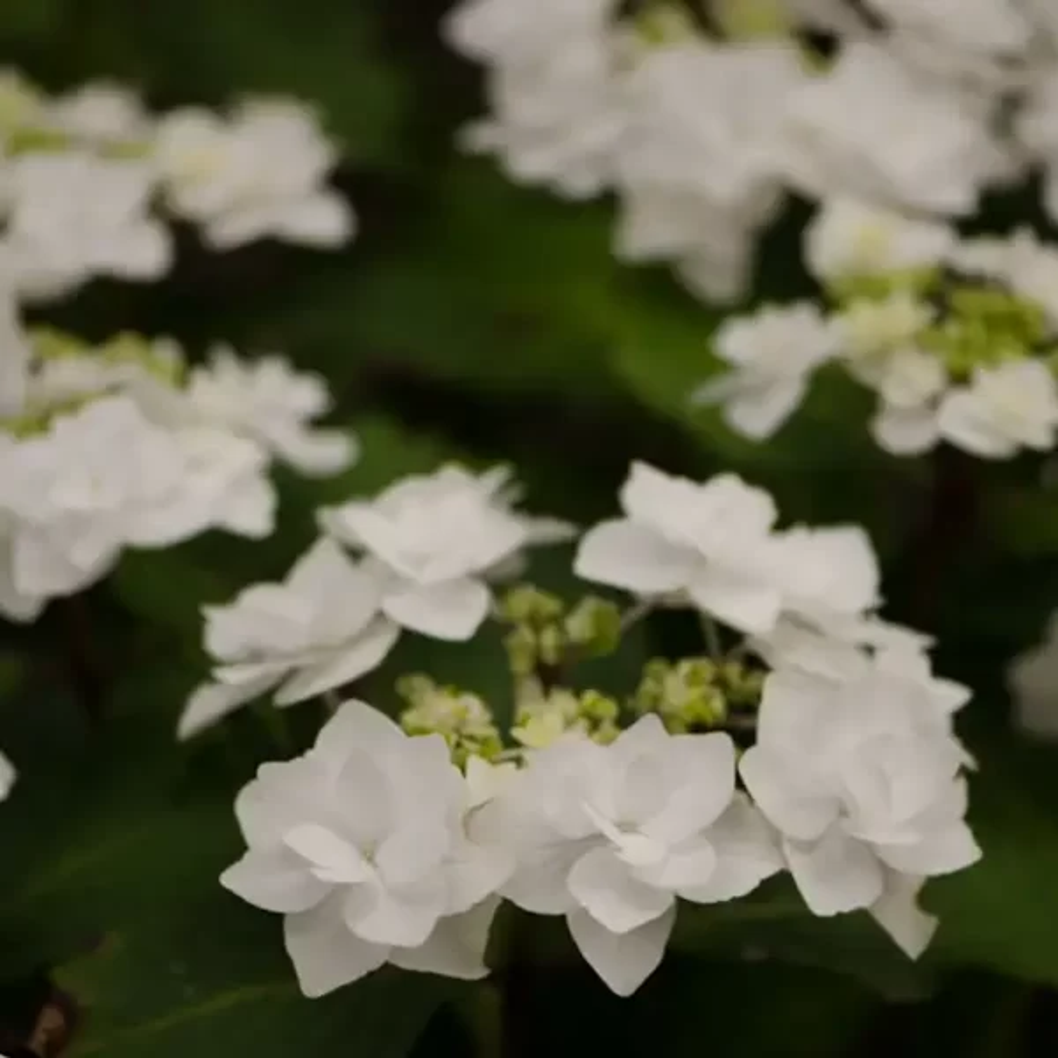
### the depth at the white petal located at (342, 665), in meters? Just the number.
0.424

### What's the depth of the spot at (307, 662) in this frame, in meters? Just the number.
0.424

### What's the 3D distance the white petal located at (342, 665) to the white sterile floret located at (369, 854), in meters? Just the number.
0.049

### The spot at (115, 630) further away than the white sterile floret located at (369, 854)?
Yes.

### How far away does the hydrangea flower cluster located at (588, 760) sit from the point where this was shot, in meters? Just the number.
0.384

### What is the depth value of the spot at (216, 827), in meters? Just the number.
0.451

